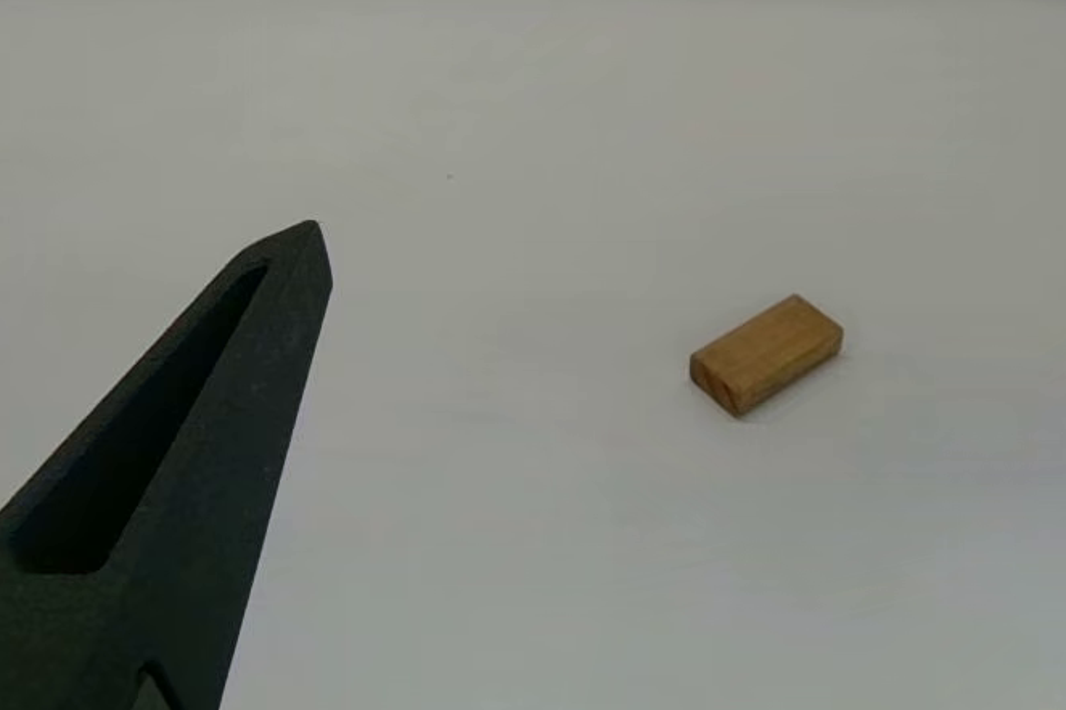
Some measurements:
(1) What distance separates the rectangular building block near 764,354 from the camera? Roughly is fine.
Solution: Depth: 43 centimetres.
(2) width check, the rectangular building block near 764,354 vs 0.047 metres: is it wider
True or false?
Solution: false
